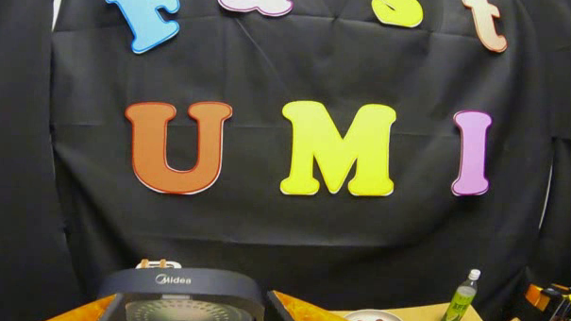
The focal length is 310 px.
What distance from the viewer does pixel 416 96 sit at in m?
0.856

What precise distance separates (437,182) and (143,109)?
3.031 ft

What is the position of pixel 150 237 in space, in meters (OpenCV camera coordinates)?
(-0.394, 0.265, 0.805)

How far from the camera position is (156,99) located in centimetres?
80.8

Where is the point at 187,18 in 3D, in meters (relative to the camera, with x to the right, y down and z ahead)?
(-0.269, -0.496, 0.786)

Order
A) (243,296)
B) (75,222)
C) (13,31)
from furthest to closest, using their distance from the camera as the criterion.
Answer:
1. (75,222)
2. (13,31)
3. (243,296)

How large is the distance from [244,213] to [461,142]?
2.379 ft

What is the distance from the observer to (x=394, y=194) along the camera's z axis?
86.5cm

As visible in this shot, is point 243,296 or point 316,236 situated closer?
point 243,296

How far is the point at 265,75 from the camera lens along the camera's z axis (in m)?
0.825

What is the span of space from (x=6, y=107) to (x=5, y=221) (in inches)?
14.94

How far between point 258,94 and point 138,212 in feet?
1.740

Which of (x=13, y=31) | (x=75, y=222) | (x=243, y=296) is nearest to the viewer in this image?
(x=243, y=296)

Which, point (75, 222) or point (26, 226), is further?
point (75, 222)

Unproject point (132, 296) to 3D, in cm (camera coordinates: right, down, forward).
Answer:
(-14.1, 15.4, 23.8)

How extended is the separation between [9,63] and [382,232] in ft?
4.071

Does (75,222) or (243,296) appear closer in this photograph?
(243,296)

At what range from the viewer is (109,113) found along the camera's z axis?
787mm

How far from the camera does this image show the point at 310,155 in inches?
33.24

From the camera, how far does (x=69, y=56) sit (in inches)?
28.69

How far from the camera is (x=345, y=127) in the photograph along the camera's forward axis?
84.4 cm

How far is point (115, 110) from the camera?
2.602ft

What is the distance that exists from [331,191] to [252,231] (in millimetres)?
261
